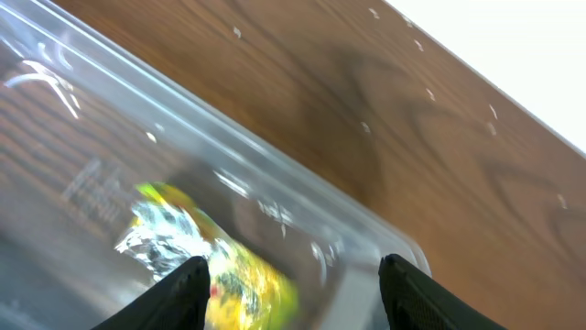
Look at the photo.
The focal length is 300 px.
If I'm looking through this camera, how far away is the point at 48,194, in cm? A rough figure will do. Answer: 21 cm.
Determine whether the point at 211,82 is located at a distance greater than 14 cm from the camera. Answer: Yes.
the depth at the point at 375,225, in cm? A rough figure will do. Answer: 27 cm.
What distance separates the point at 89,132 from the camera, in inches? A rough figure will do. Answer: 9 in.
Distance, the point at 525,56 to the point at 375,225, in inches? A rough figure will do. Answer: 9 in.
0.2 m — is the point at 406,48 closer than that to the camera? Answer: No.
